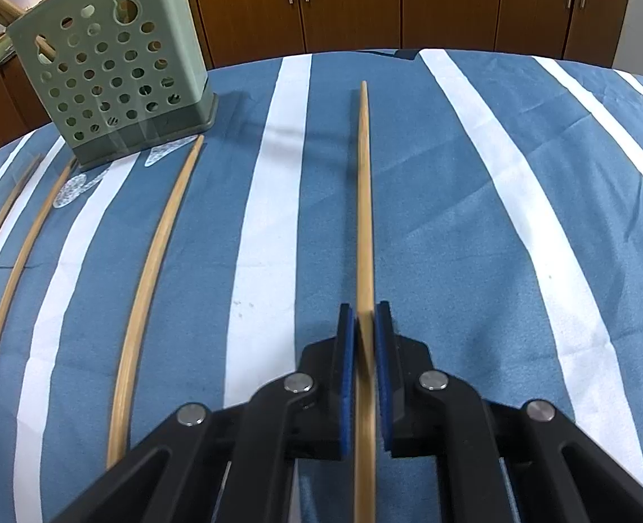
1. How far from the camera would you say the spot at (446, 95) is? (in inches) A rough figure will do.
About 9 inches from the camera.
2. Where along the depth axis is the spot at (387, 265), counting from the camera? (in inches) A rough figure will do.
Around 6 inches.
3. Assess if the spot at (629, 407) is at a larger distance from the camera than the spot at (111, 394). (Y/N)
N
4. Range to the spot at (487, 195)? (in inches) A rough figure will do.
That's 6 inches.
